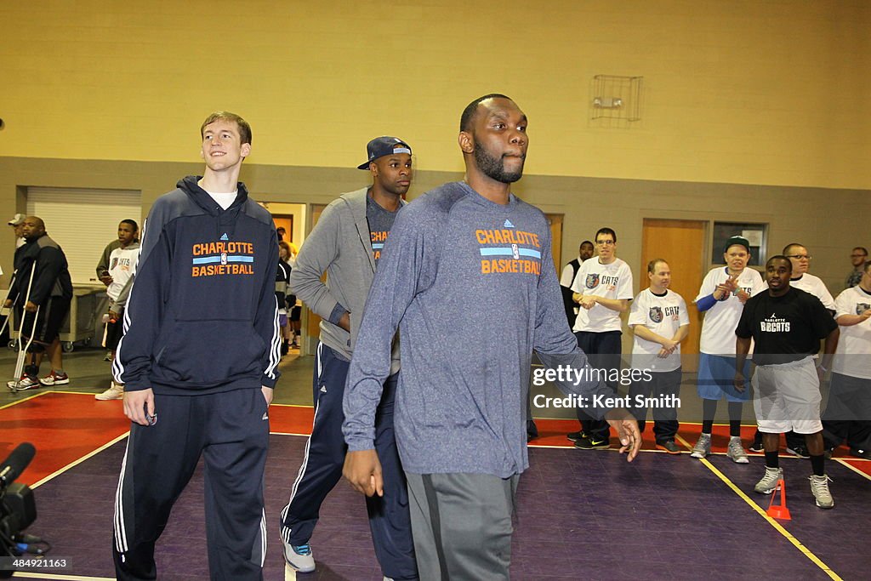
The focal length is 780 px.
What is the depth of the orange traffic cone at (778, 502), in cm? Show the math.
Edges: (780, 478), (787, 521)
Actual size ~ 30.9 cm
Size in pixels = sqrt((787 - 780)**2 + (521 - 478)**2) = 44 px
Depth = focal length * actual size / size in pixels = 780 * 30.9 / 44 = 547.8 cm
